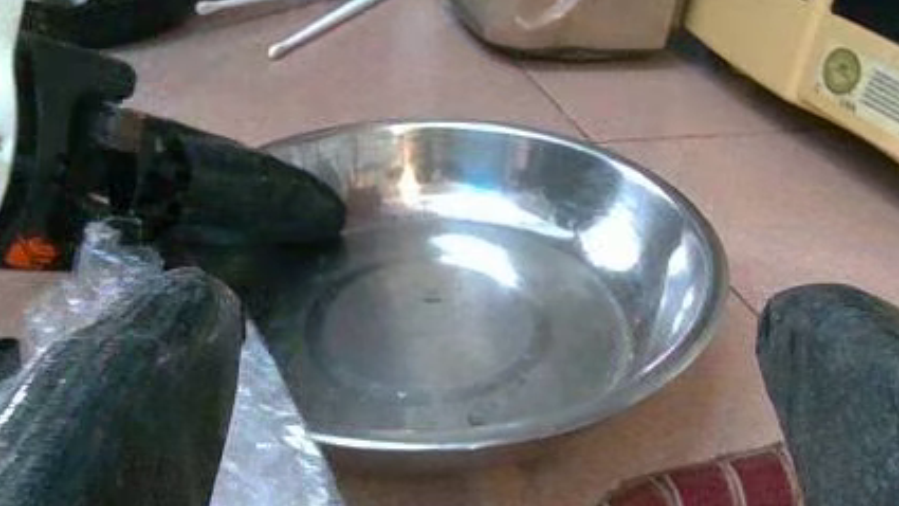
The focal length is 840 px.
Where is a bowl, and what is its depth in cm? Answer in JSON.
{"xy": [521, 284], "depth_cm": 28.4}
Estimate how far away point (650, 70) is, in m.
0.46
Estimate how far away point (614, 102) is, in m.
0.42
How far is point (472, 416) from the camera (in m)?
0.23
